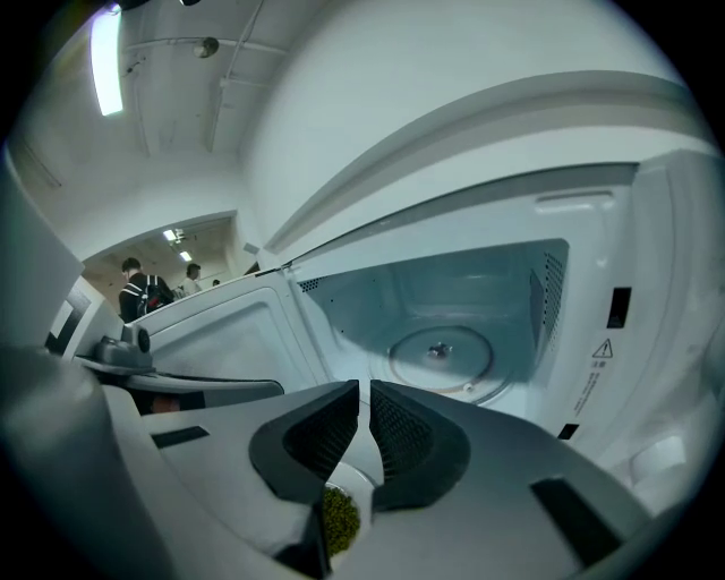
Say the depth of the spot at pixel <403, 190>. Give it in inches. Maybe 4 inches.
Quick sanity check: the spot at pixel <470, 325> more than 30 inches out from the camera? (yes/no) No.
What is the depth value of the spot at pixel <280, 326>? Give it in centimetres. Estimated at 24 centimetres.
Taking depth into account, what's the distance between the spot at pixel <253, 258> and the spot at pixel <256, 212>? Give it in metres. Straight line: 0.96 metres.
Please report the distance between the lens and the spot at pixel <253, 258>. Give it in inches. I'd estimate 104 inches.
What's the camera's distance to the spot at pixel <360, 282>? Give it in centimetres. 37 centimetres.
